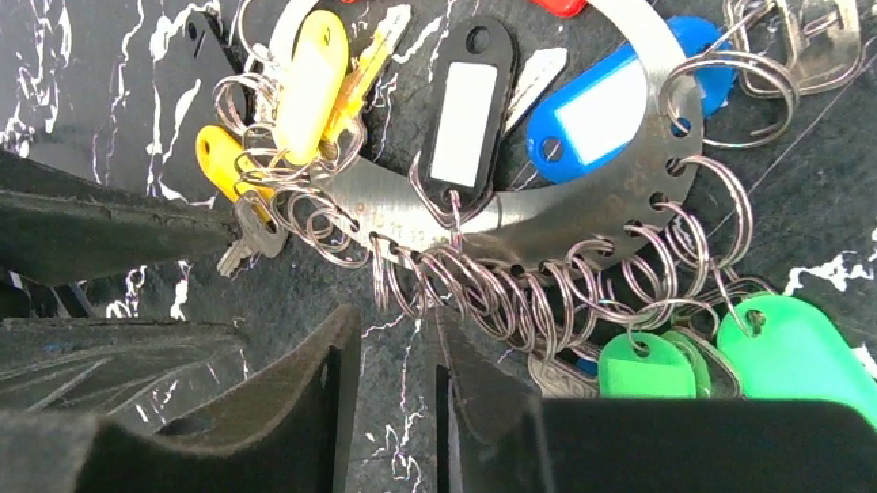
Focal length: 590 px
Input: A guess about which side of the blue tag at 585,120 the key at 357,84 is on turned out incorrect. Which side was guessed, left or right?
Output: right
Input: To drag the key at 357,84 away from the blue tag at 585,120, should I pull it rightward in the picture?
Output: no
